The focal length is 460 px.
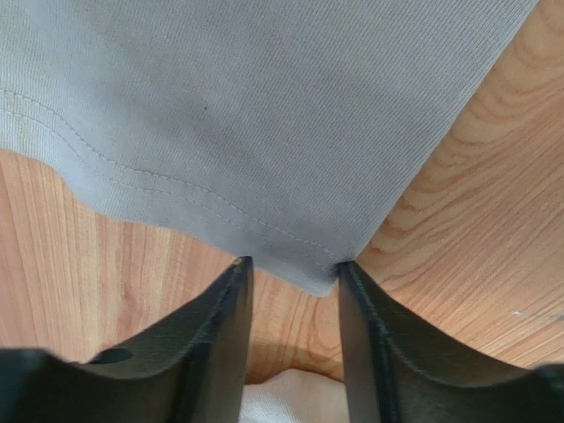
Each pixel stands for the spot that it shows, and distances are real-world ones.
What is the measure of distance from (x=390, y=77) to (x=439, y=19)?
0.052 feet

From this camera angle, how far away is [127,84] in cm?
12.3

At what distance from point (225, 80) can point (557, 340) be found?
13.2 cm

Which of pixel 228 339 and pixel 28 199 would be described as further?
pixel 28 199

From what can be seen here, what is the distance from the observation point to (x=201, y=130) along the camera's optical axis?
0.13 metres

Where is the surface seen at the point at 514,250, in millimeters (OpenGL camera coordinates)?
(66, -11, -126)

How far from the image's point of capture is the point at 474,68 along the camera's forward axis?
9.7 centimetres

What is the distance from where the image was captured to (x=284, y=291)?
168 mm

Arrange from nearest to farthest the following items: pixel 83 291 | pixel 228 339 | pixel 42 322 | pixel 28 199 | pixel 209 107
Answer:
1. pixel 228 339
2. pixel 209 107
3. pixel 28 199
4. pixel 83 291
5. pixel 42 322

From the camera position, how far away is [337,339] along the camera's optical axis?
0.587ft

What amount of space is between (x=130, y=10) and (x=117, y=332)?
6.38 inches

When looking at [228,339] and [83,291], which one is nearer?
[228,339]

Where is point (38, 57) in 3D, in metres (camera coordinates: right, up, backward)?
(-0.065, 0.041, -0.125)

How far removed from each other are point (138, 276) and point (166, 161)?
0.07 metres

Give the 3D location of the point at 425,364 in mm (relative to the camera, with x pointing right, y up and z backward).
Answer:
(22, -23, -69)

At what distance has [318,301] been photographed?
16.6cm

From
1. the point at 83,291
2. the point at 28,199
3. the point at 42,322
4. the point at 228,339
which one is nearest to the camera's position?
the point at 228,339

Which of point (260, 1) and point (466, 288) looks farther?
point (466, 288)

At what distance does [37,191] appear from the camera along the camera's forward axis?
6.61 inches

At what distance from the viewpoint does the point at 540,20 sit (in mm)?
88

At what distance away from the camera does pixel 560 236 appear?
119 millimetres

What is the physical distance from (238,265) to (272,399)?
0.07 metres

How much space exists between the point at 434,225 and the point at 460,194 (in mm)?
13
